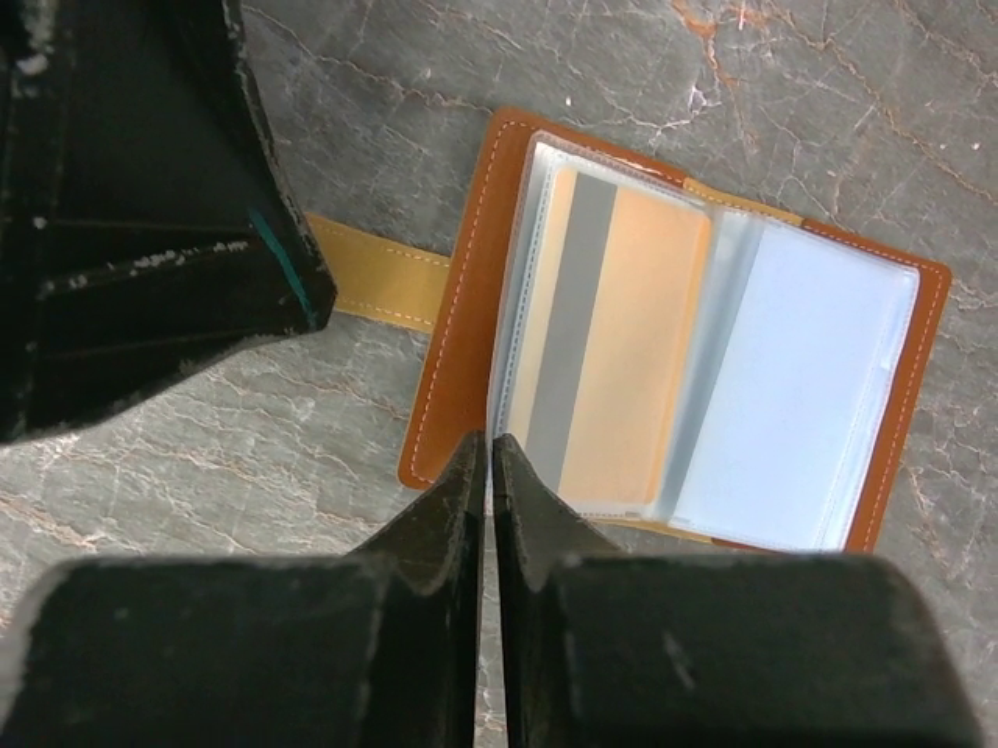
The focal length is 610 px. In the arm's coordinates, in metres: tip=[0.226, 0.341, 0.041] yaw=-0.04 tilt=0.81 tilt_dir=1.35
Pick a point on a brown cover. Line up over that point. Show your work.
Brown cover: at (452, 396)
Going straight down, the gripper lands at: (473, 432)
Offset right in the image ≈ -0.005 m
Offset up in the image ≈ 0.010 m
Image right, in the arm's axes = (cos(yaw), sin(yaw)) = (cos(-0.04), sin(-0.04)) = (0.999, -0.040)
Image up, in the arm's axes = (-sin(yaw), cos(yaw)) = (0.040, 0.999)
Move = offset right × image right + offset up × image up = -0.005 × (0.999, -0.040) + 0.010 × (0.040, 0.999) = (-0.005, 0.010) m
New position = tip + move = (0.226, 0.341) + (-0.005, 0.010) = (0.221, 0.351) m
Length of the move = √((-0.005)² + 0.010²) = 0.011 m
Lined up before the move (within 0.02 m)? 0.011 < 0.02, so yes
